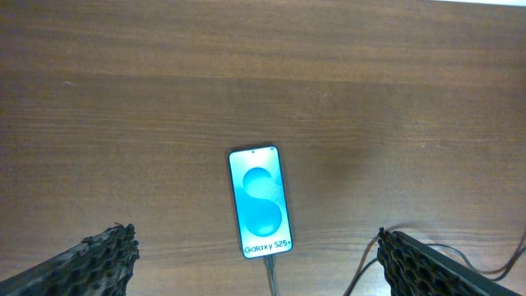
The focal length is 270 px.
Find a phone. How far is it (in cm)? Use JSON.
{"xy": [258, 185], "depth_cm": 39.4}
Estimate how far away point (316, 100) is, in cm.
41.9
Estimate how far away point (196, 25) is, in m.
0.402
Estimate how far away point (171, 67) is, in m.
0.395
